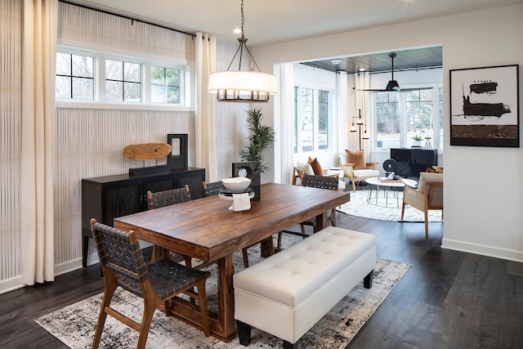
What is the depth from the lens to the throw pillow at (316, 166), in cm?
682.4
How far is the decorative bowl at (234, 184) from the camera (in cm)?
312.5
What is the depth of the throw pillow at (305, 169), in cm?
641.8
